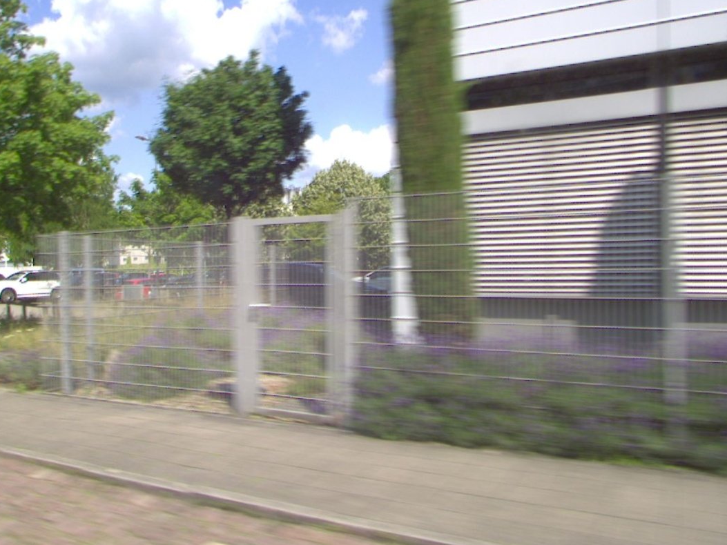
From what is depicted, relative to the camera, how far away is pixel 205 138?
44.5ft

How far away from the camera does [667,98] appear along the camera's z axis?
774 cm

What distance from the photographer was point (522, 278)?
8200mm

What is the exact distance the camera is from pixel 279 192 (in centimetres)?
1506

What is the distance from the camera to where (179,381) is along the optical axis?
7.50 meters

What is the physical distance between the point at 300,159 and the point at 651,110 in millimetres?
8715

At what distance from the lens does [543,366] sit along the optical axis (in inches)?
222

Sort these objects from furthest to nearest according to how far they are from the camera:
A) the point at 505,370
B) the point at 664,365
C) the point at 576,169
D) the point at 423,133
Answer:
the point at 576,169 → the point at 423,133 → the point at 505,370 → the point at 664,365

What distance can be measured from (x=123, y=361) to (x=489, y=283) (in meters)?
4.49

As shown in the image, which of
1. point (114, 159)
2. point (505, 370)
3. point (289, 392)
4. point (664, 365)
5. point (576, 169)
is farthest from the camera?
point (114, 159)

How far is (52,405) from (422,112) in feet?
15.8

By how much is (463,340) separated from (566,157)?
2948 mm

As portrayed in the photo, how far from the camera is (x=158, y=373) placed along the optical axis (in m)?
7.66

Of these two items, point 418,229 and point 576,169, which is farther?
point 576,169

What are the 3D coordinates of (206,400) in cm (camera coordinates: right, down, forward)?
(-175, 137, 734)

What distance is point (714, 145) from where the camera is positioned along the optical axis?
755 cm

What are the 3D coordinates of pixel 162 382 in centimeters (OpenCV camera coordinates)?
(-229, 121, 748)

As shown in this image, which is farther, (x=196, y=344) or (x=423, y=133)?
(x=196, y=344)

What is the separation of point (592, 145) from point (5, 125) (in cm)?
1023

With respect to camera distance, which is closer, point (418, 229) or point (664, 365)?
point (664, 365)

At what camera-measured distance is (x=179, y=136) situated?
14572 millimetres

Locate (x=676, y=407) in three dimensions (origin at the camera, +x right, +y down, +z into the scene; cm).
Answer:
(204, 86, 488)

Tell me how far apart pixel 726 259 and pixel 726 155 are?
3.33 ft
